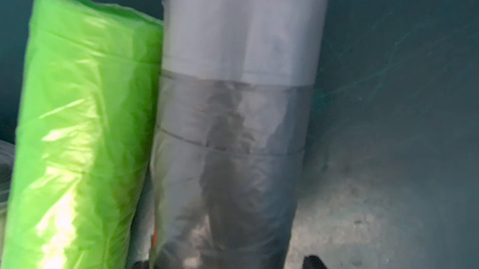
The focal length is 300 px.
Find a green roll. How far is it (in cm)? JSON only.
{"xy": [88, 99], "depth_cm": 8.2}
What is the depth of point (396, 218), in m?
0.11
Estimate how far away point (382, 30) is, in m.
0.10
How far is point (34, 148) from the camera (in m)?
0.09
